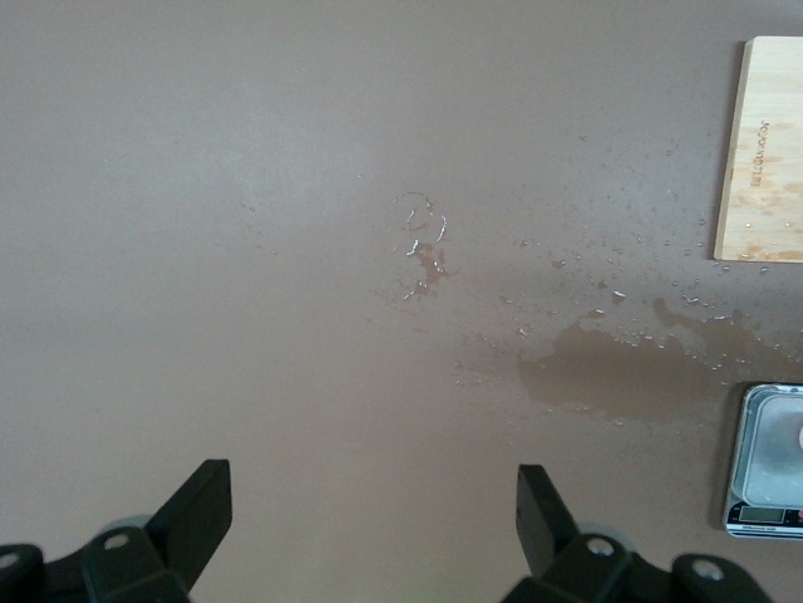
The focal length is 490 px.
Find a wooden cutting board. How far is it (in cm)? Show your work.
Position in the image: (759, 229)
Endpoints: (758, 38), (758, 260)
Size in pixels = 260 - 38 = 222 px
Real size: about 23.9 cm
Distance = focal length * real size / size in pixels = 490 * 23.9 / 222 = 52.8 cm
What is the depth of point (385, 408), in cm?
61.3
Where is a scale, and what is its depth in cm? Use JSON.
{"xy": [765, 493], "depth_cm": 58.1}
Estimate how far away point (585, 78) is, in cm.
53.8
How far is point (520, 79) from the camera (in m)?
0.540
